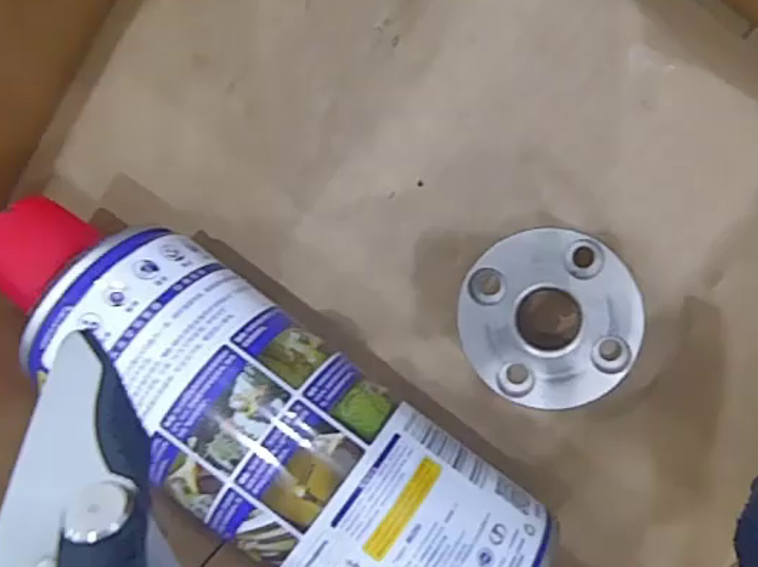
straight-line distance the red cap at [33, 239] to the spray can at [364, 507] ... 12.6 centimetres
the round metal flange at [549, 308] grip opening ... 5.5 centimetres
